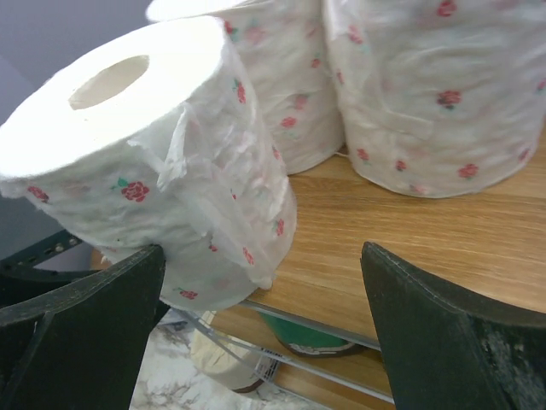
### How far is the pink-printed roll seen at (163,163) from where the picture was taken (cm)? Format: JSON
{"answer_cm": 11.2}

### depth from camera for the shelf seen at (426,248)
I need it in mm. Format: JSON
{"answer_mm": 172}

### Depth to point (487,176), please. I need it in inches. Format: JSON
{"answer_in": 6.8}

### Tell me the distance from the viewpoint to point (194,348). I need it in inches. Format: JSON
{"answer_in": 20.0}

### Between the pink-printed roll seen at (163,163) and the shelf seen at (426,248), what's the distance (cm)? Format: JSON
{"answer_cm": 13.5}

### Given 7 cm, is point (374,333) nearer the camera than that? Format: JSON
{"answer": false}

